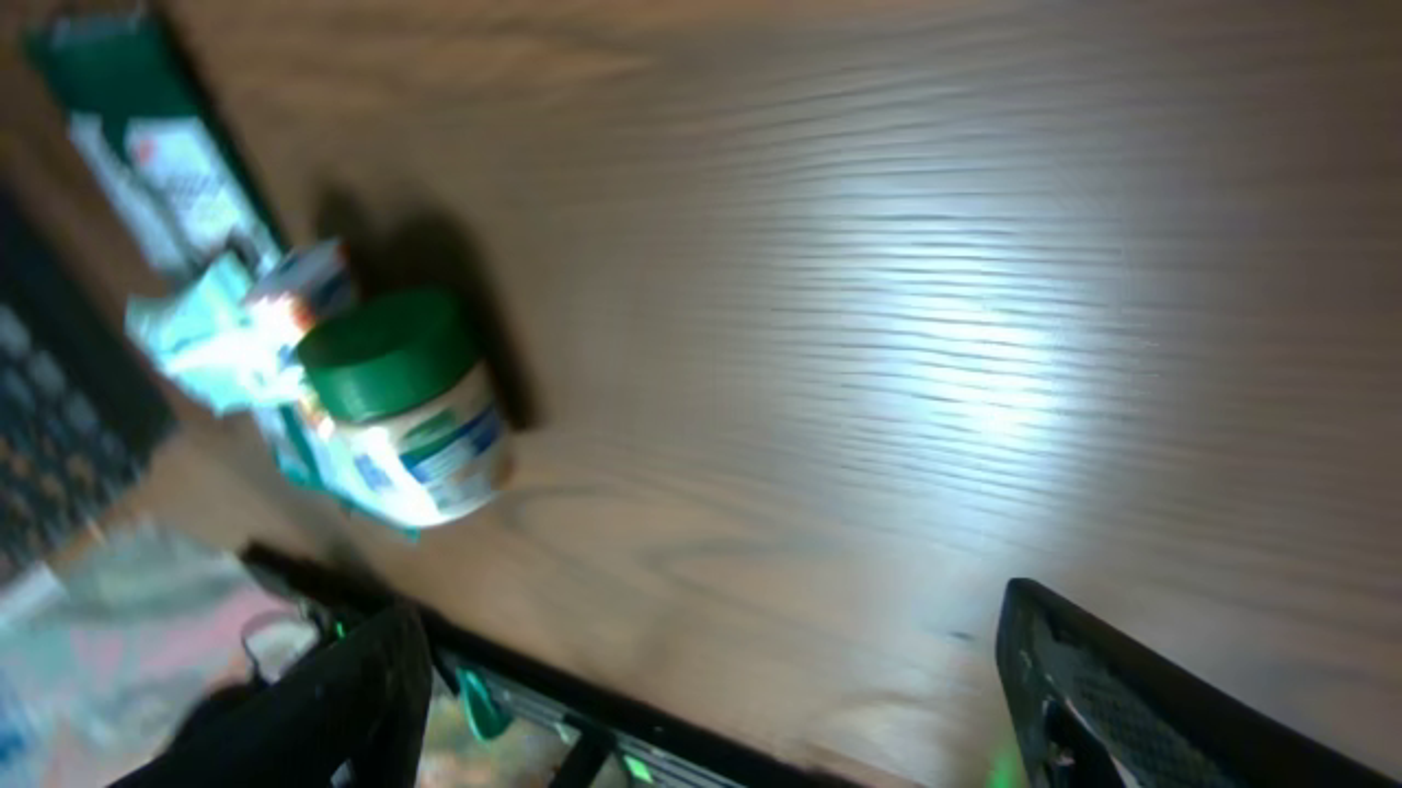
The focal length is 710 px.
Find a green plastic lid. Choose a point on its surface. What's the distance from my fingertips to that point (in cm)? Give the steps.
Where the fingertips would meet: at (692, 651), depth ≈ 9.5 cm
Green plastic lid: at (386, 353), depth ≈ 26.0 cm
Ahead = object depth - fingertip depth = 26.0 - 9.5 = 16.5 cm
Right of the fingertips ≈ -11.3 cm
Down from the fingertips ≈ -4.9 cm
Total distance = √(ahead² + right² + down²) = √(16.5² + (-11.3)² + (-4.9)²) = 20.6 cm
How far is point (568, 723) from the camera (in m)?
0.50
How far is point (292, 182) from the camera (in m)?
0.31
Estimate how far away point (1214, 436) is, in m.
0.18
